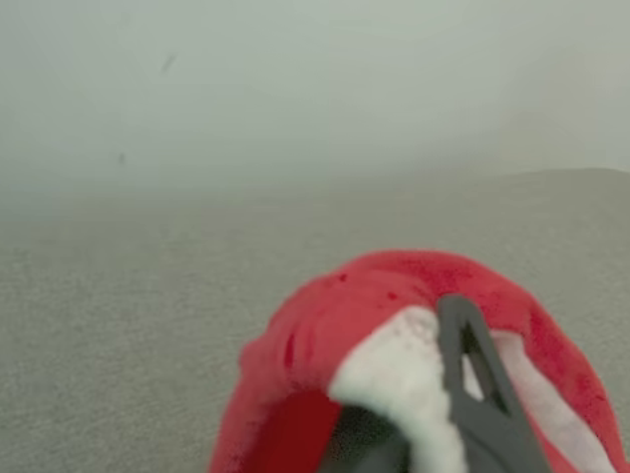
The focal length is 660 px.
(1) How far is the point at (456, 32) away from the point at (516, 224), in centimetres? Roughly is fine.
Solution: 23 cm
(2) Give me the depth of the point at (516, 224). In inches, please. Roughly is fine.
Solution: 20 in
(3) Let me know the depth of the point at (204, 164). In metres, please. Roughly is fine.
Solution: 0.61 m
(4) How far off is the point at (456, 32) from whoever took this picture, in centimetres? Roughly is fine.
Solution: 63 cm
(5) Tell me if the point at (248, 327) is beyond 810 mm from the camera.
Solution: no
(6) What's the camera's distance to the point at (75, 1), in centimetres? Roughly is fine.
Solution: 46 cm
